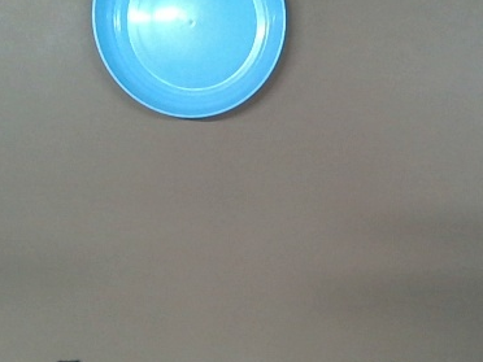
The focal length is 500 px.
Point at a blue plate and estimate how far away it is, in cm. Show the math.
Location: (188, 4)
Edges: (92, 16), (284, 16)
Apparent span = 284 - 92 = 192 px
Physical span ≈ 19.9 cm
Distance = focal length · physical span / apparent span = 500 · 19.9 / 192 = 51.8 cm
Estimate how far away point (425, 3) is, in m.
0.53
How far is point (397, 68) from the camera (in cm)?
54.7
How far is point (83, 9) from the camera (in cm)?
53.5
